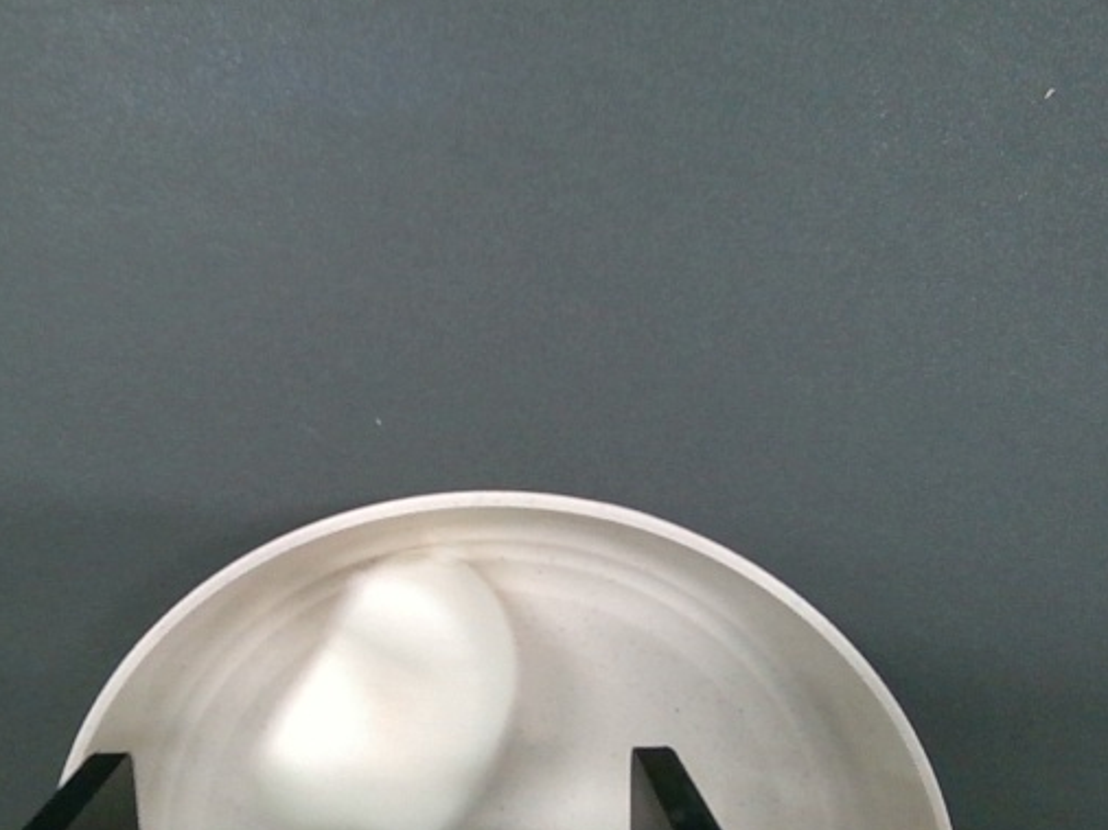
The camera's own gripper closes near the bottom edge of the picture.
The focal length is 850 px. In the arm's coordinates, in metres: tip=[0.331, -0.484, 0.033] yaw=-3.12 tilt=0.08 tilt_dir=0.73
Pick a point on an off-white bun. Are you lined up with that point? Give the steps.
Off-white bun: pixel (390, 706)
Spot straight below the gripper: (402, 742)
Gap right in the image ≈ -0.003 m
Gap up in the image ≈ 0.009 m
Image right, in the arm's axes = (cos(yaw), sin(yaw)) = (cos(-3.12), sin(-3.12)) = (-1.000, -0.022)
Image up, in the arm's axes = (-sin(yaw), cos(yaw)) = (0.022, -1.000)
Move = gap right * image right + gap up * image up = -0.003 * (-1.000, -0.022) + 0.009 * (0.022, -1.000) = (0.003, -0.009) m
Target = tip + move = (0.331, -0.484) + (0.003, -0.009) = (0.334, -0.493) m
Length of the move = sqrt(0.003^2 + (-0.009)^2) = 0.009 m
Lined up (within 0.02 m)? 0.009 < 0.02, so yes
